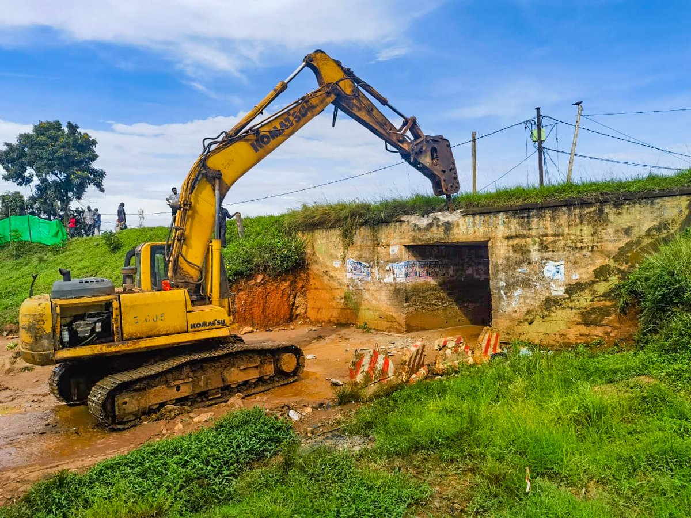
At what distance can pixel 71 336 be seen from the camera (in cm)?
647

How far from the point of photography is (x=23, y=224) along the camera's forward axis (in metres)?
20.8

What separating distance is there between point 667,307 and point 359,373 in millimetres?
4725

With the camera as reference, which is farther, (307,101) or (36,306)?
(307,101)

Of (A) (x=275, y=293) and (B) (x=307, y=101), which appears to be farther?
(A) (x=275, y=293)

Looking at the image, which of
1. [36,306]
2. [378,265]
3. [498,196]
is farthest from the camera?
[378,265]

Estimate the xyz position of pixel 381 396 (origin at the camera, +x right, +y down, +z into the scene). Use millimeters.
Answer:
(509, 1952, 6645)

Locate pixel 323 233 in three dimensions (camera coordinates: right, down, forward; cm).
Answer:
(-64, -72, 1351)

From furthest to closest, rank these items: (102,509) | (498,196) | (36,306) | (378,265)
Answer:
1. (378,265)
2. (498,196)
3. (36,306)
4. (102,509)

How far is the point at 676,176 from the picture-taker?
8.19m

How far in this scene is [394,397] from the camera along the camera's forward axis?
252 inches

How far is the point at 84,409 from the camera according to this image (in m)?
7.53

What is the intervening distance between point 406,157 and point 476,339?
4.47 metres

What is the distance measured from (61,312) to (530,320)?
809cm

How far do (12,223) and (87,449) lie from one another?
19.4 meters

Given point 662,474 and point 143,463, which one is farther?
point 143,463

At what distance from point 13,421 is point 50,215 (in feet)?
71.2

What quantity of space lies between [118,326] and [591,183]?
8653mm

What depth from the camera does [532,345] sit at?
918 centimetres

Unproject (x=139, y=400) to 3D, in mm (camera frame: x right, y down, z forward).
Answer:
(-2877, 1978, 6543)

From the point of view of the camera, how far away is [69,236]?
21.8 m

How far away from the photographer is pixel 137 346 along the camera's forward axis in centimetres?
665

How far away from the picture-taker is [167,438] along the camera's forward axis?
575 centimetres
